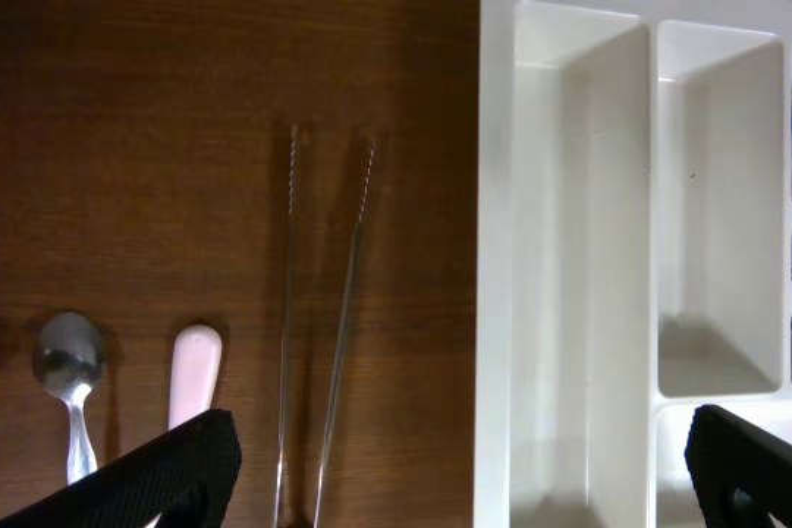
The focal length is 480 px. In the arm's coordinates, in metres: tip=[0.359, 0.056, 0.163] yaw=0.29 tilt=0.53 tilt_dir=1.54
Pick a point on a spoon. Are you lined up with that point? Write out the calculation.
Spoon: pixel (69, 360)
Where the gripper would land: (407, 339)
Error right in the image ≈ -0.164 m
Error up in the image ≈ -0.007 m
Image right, in the arm's axes = (cos(yaw), sin(yaw)) = (cos(0.29), sin(0.29)) = (0.958, 0.286)
Image up, in the arm's axes = (-sin(yaw), cos(yaw)) = (-0.286, 0.958)
Move = error right · image right + error up · image up = -0.164 · (0.958, 0.286) + (-0.007) · (-0.286, 0.958) = (-0.155, -0.054) m
Goal = tip + move = (0.359, 0.056) + (-0.155, -0.054) = (0.204, 0.002) m
Distance to move = √((-0.155)² + (-0.054)²) = 0.164 m
Lined up (within 0.02 m)? 0.164 ≥ 0.02, so no
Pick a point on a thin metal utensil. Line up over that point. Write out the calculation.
Thin metal utensil: pixel (358, 225)
Where the gripper would land: (407, 339)
Error right in the image ≈ -0.028 m
Error up in the image ≈ 0.063 m
Image right, in the arm's axes = (cos(yaw), sin(yaw)) = (cos(0.29), sin(0.29)) = (0.958, 0.286)
Image up, in the arm's axes = (-sin(yaw), cos(yaw)) = (-0.286, 0.958)
Move = error right · image right + error up · image up = -0.028 · (0.958, 0.286) + 0.063 · (-0.286, 0.958) = (-0.045, 0.052) m
Goal = tip + move = (0.359, 0.056) + (-0.045, 0.052) = (0.314, 0.108) m
Distance to move = √((-0.045)² + 0.052²) = 0.069 m
Already lined up (within 0.02 m)? 0.069 ≥ 0.02, so no
